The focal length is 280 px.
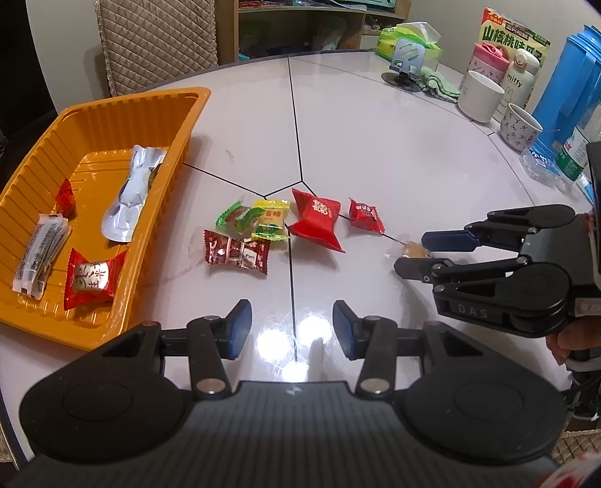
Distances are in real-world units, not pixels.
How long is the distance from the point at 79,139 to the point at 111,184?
10.3 centimetres

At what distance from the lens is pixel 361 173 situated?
301 millimetres

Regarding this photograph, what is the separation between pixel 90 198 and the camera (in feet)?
0.818

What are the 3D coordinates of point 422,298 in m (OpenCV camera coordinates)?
(0.111, 0.053, 0.219)

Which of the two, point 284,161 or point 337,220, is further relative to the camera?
point 284,161

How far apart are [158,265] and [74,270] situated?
0.247ft

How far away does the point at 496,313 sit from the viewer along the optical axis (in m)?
0.118

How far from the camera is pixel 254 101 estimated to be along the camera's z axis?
1.236 ft

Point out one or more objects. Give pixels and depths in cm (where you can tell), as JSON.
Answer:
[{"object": "phone stand", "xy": [407, 65], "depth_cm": 43.0}, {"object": "clear-wrapped brown candy", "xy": [415, 249]}, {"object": "Miffy bottle", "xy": [517, 80]}, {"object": "big red pouch", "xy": [317, 220], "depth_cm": 21.7}, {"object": "orange tray", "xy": [157, 187], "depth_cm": 17.7}, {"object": "striped bar", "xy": [41, 255]}]

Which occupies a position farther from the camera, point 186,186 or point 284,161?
point 284,161

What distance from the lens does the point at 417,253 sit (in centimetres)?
23.0

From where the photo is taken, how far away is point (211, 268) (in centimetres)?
22.1

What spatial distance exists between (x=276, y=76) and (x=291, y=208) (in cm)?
31.3

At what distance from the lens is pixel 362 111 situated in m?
0.387

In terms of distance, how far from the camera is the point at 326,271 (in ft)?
0.750

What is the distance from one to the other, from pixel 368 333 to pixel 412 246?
6.23 inches

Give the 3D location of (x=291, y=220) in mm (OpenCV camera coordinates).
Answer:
(-2, -15, 255)

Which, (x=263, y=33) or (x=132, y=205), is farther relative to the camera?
(x=263, y=33)
